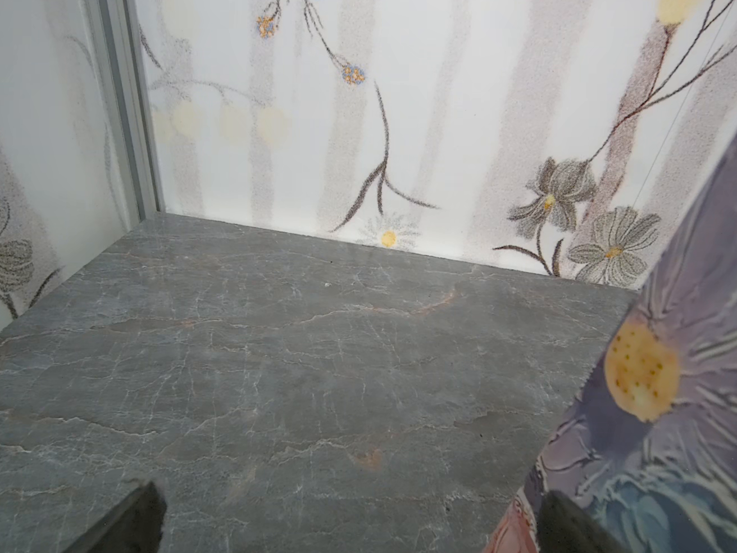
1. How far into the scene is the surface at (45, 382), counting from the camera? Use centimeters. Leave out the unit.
23.5
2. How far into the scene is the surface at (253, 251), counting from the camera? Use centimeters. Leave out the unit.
41.0
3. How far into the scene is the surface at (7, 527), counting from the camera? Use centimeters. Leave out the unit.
16.8
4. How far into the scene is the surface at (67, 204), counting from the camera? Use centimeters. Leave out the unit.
36.3
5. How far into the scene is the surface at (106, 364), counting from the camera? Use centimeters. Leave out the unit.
25.5
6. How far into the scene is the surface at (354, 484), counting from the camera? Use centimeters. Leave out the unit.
21.6
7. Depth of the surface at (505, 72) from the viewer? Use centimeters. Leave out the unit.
41.5
